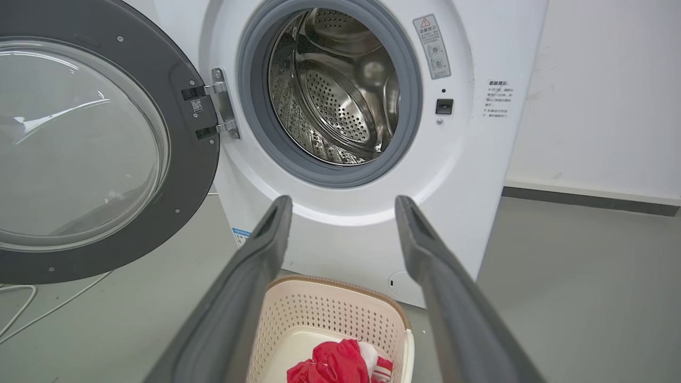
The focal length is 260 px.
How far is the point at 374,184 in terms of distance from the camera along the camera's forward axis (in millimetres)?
500

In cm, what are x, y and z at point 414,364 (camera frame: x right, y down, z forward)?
(15.6, 35.5, 53.0)

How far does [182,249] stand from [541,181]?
1.275 metres

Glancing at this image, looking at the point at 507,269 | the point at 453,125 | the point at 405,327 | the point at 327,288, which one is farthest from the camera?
the point at 507,269

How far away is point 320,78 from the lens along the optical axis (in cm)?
82.1

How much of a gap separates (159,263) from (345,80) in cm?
83.3

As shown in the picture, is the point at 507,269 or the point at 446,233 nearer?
the point at 446,233

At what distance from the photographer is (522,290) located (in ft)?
2.128

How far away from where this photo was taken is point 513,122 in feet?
1.133

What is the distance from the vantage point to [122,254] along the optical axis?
0.485m

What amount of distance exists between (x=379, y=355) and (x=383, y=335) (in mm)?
35

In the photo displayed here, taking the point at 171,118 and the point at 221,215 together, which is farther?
the point at 221,215

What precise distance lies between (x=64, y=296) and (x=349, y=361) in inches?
35.52

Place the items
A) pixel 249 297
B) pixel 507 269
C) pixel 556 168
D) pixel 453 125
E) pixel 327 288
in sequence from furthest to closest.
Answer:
1. pixel 556 168
2. pixel 507 269
3. pixel 327 288
4. pixel 453 125
5. pixel 249 297

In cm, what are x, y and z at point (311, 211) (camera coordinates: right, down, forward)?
(-6.0, 4.8, 58.9)

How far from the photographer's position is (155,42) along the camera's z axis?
0.406m

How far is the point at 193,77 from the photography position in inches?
18.27

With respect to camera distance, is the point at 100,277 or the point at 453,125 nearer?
the point at 453,125

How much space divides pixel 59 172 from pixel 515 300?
3.077ft

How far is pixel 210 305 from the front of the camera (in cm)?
6.8

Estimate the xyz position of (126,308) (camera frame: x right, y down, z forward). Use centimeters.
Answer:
(-58.1, 32.5, 70.7)

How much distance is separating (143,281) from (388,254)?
0.748 meters

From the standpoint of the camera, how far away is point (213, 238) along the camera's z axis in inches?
36.76
